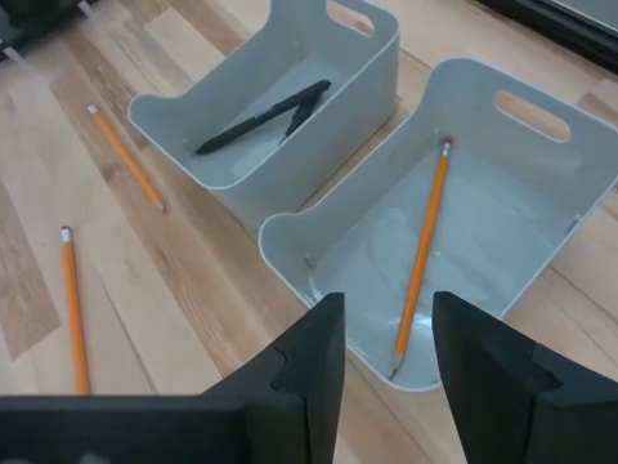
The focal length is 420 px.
<question>If air were blown at the pencil tray @ (532, 175) from the photo's middle outward, which way would the pencil tray @ (532, 175) be pushed, right or left?
a. left
b. right</question>
<answer>b. right</answer>
<question>If this photo were flipped top to bottom, which half would the part of the pencil tray @ (532, 175) appear in, right or left?
a. right
b. left</question>
<answer>a. right</answer>
